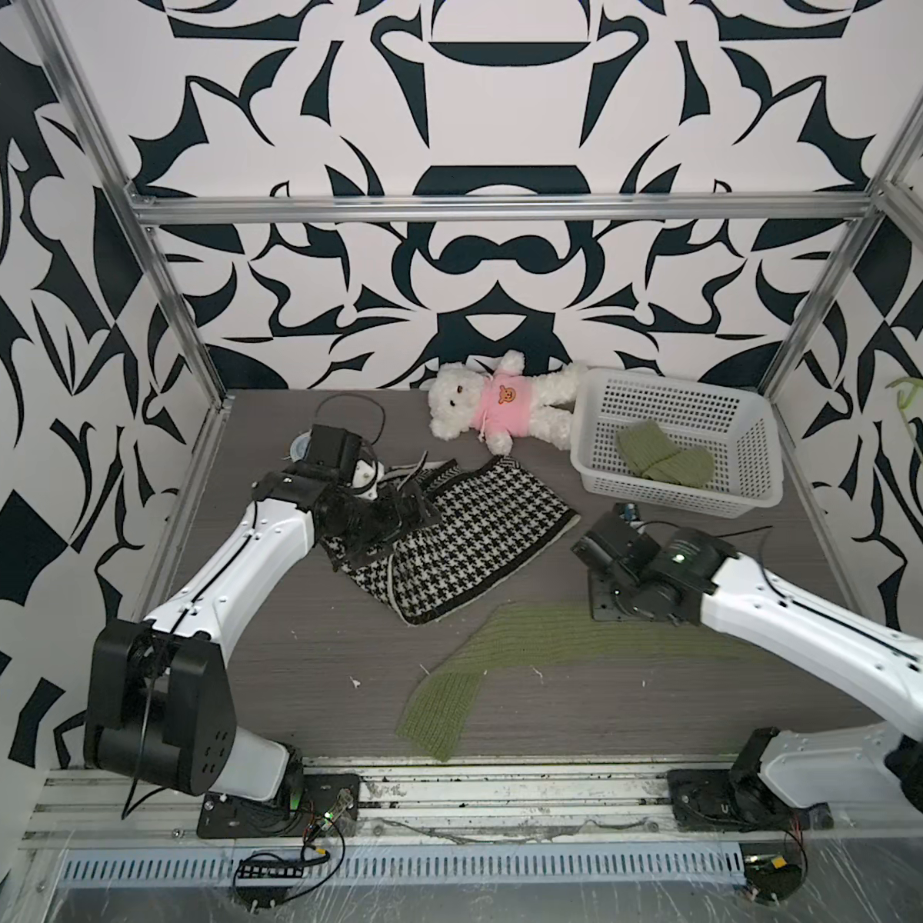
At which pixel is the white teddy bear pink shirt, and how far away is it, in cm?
(504, 404), 109.4 cm
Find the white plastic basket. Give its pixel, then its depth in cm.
(608, 404), 115.8 cm
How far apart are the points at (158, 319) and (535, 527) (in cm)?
77.9
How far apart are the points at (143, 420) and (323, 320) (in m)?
0.364
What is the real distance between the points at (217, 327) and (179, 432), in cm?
21.8
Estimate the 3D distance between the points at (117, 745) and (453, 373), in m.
0.820
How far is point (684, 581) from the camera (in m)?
0.538
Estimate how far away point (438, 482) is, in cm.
104.1
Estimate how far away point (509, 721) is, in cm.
81.7
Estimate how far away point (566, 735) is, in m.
0.815
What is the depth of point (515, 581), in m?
0.959
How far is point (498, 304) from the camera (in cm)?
110.5
